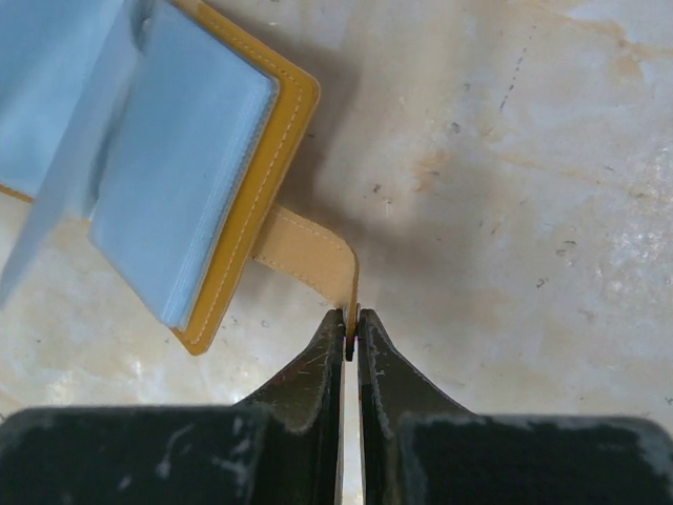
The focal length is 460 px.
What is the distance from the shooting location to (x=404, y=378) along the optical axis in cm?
8.8

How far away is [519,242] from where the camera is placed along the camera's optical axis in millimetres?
139

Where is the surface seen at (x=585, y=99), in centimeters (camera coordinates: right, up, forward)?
(6.9, 4.3, 12.1)

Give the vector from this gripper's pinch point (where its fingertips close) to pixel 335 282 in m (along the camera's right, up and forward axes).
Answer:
(-0.006, 0.012, 0.001)

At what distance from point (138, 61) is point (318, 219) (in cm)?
7.9

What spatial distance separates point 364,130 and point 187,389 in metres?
0.143

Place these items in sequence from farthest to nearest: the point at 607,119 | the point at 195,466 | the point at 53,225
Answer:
the point at 53,225, the point at 607,119, the point at 195,466

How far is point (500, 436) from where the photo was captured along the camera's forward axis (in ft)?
0.103

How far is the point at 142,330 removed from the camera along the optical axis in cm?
21.0

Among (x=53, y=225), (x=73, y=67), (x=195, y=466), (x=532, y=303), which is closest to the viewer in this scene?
(x=195, y=466)

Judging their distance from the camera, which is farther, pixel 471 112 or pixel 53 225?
pixel 53 225

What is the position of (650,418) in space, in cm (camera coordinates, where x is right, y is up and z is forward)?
(10.1, -5.4, 13.9)

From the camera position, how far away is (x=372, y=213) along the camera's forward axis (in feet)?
0.505

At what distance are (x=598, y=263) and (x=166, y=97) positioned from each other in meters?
0.143

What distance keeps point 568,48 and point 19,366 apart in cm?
29.2

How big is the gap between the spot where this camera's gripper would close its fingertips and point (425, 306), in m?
0.026

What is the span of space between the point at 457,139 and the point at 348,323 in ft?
0.212

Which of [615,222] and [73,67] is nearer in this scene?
[615,222]

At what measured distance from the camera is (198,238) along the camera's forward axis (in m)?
0.145

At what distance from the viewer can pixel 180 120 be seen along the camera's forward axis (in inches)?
5.67

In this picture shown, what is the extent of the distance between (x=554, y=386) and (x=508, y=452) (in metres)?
0.136

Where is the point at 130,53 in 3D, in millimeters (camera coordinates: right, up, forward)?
(-68, 67, 156)

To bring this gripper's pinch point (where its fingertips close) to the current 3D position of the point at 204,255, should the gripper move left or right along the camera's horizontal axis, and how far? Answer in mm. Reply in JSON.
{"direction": "left", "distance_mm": 48}

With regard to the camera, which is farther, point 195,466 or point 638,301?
point 638,301

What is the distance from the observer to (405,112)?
0.140 metres

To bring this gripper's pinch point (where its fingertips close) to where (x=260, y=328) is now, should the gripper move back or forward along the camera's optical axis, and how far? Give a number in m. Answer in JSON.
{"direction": "forward", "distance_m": 0.037}

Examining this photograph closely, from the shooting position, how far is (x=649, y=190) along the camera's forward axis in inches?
4.79
